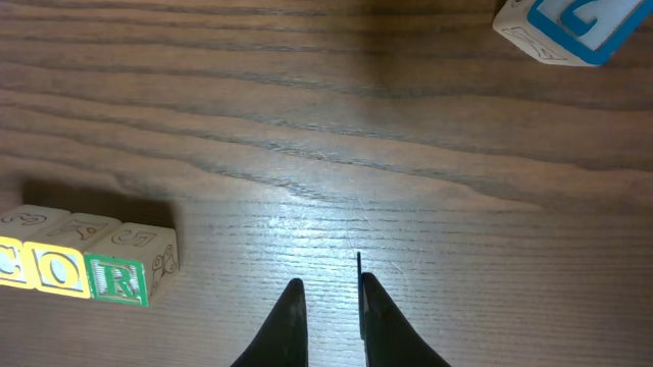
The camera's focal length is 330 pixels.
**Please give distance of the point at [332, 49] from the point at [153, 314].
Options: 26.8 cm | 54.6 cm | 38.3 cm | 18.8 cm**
18.8 cm

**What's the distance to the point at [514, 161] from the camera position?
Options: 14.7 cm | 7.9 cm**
14.7 cm

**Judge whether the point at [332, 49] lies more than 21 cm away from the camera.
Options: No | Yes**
No

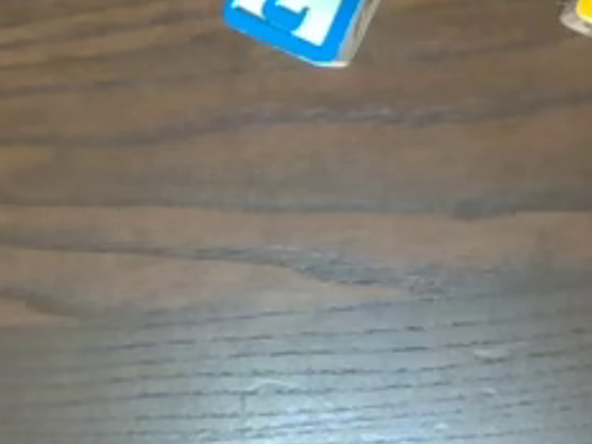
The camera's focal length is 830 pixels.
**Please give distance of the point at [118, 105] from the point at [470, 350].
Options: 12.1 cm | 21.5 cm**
12.1 cm

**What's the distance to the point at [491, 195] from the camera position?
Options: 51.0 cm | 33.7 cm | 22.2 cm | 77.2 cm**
22.2 cm

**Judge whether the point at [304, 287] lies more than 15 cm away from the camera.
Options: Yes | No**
Yes

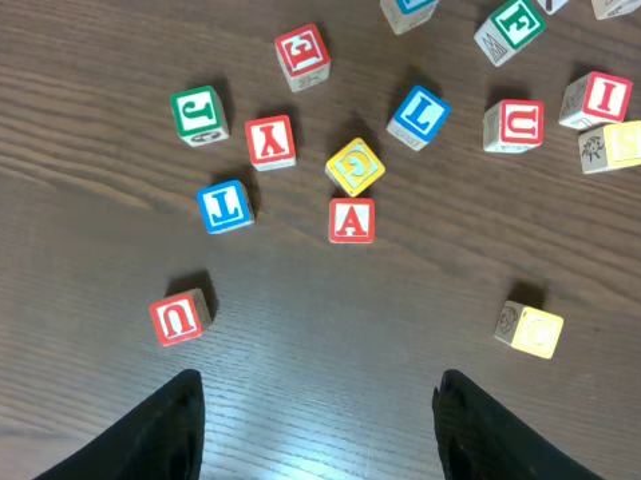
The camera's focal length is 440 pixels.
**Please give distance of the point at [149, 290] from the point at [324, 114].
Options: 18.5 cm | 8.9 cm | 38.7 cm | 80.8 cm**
18.5 cm

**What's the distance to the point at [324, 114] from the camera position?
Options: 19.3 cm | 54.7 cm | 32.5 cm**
32.5 cm

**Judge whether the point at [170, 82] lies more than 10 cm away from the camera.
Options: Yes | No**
Yes

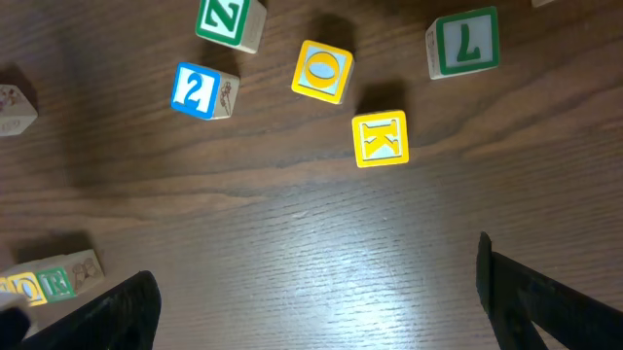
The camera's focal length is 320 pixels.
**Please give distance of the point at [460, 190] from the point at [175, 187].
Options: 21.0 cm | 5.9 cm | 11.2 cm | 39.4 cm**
21.0 cm

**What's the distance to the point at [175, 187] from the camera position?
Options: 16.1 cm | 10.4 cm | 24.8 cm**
24.8 cm

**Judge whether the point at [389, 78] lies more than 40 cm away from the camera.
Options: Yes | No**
No

